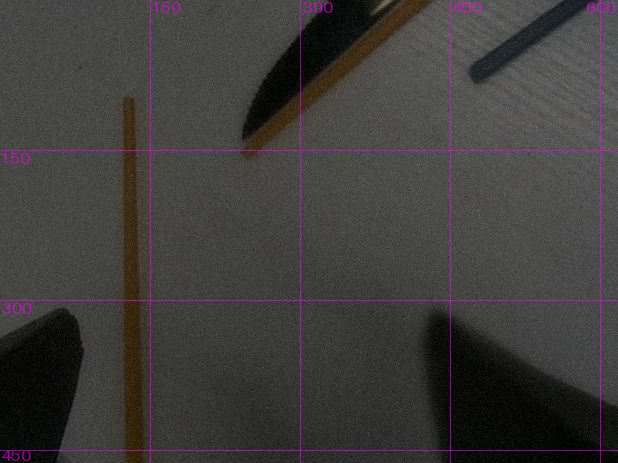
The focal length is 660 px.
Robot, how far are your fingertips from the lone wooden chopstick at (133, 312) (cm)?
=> around 14.6 cm
